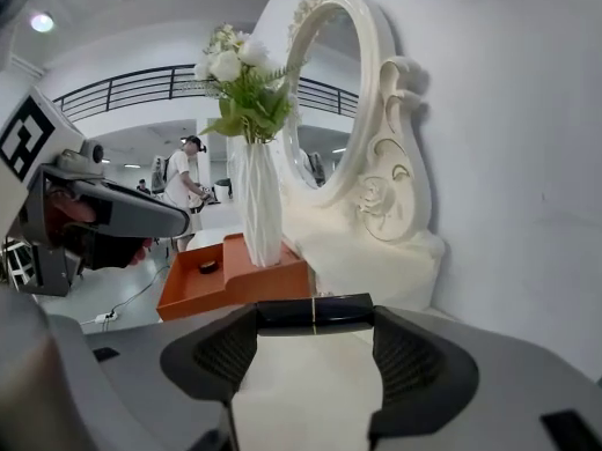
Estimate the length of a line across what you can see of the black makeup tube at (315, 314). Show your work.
Real size ≈ 1.7 cm
Edges: (314, 297), (317, 333)
Apparent size = √((317 − 314)² + (333 − 297)²) = 36 px
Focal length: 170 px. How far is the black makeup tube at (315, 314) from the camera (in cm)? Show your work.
Distance = focal length × real size ÷ apparent size = 170 × 1.7 ÷ 36 = 8.0 cm
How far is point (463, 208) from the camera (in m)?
0.21
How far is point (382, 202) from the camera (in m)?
0.28
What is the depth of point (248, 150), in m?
0.25
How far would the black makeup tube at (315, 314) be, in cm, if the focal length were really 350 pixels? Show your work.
Distance = focal length × real size ÷ apparent size = 350 × 1.7 ÷ 36 = 16.5 cm
